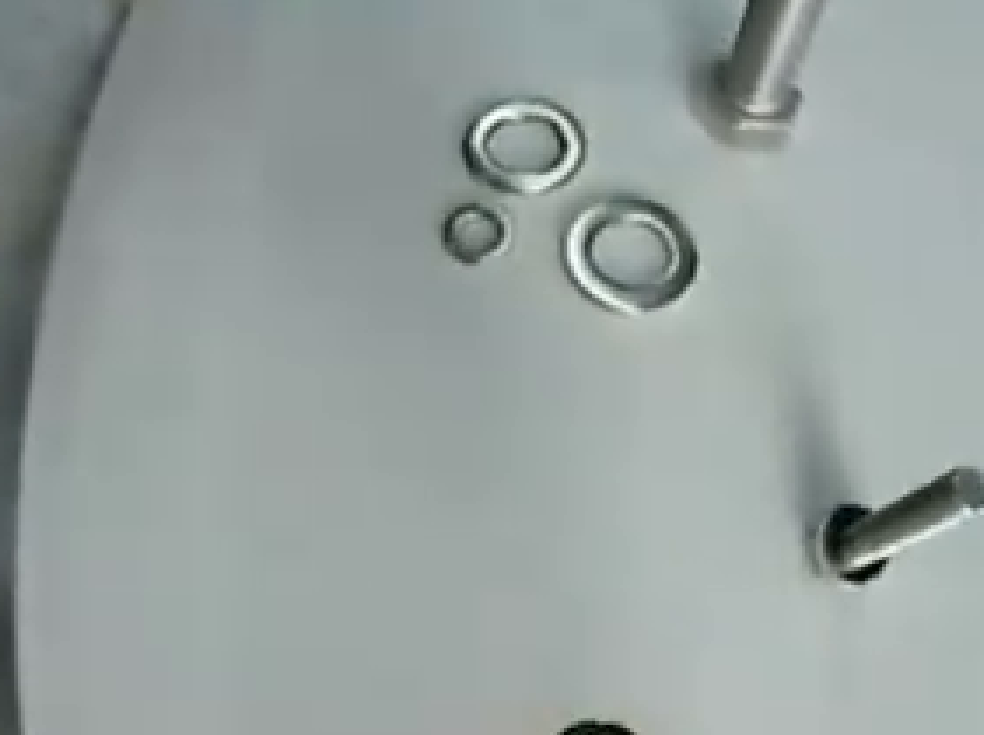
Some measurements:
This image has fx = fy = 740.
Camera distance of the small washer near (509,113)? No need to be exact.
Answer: It's 21 cm away.
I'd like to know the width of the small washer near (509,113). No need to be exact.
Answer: 4 cm wide.
